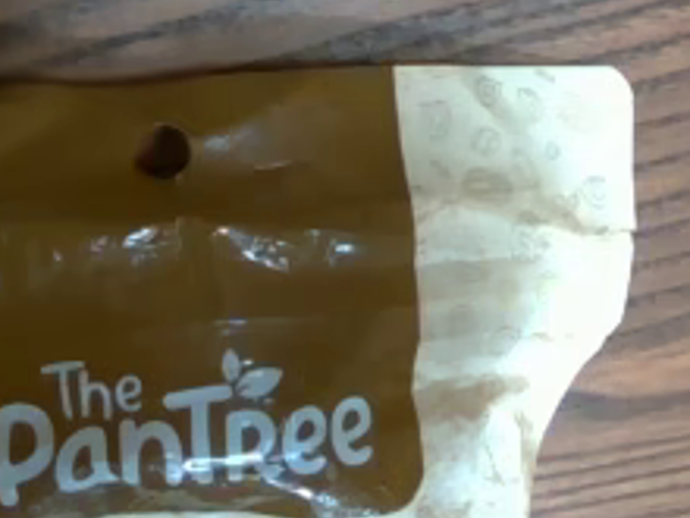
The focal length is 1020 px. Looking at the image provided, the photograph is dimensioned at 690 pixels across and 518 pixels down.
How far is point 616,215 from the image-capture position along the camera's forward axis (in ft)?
0.555

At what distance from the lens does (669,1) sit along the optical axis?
0.536 feet

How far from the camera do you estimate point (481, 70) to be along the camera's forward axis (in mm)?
159

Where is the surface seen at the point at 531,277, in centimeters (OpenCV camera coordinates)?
(3.0, 0.3, 16.0)

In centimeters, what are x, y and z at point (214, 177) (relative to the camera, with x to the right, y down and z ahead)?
(-1.8, -1.2, 14.4)

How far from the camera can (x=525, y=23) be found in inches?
6.31

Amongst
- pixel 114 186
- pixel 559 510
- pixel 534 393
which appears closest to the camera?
pixel 114 186

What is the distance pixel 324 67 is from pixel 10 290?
0.187 feet

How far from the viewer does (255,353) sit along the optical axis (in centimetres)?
14.3

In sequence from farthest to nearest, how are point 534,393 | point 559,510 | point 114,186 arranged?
point 559,510 > point 534,393 > point 114,186

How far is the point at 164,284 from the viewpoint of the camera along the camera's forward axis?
140mm

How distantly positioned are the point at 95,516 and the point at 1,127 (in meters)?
0.055

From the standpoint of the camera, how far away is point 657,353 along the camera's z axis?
196 millimetres

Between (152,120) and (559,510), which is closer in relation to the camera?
(152,120)

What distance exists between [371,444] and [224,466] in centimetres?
2.2

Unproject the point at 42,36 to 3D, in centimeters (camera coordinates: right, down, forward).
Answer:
(-4.3, -3.2, 14.7)

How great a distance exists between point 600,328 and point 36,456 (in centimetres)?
9.3

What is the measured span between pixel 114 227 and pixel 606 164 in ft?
0.265

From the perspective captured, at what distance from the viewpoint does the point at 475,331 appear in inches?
6.15

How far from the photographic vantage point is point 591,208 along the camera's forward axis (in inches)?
6.53

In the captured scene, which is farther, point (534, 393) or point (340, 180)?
point (534, 393)

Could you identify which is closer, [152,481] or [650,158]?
[152,481]
